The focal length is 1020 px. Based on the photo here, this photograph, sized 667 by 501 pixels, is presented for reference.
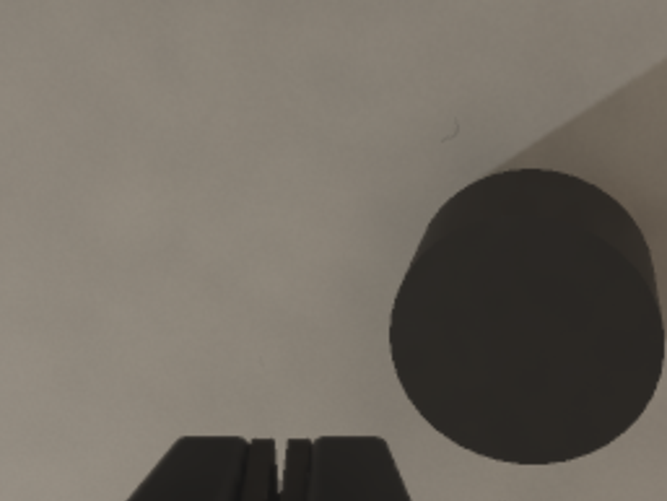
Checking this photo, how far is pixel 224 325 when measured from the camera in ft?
0.565

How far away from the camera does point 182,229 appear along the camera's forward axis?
6.61 inches

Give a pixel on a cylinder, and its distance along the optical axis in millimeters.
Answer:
(530,320), 136 millimeters

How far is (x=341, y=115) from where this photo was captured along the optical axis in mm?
155

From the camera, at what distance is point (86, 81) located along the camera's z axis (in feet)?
0.533

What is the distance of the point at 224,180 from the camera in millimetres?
163

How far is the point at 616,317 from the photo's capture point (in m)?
0.133

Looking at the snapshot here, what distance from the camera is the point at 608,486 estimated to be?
0.166 metres
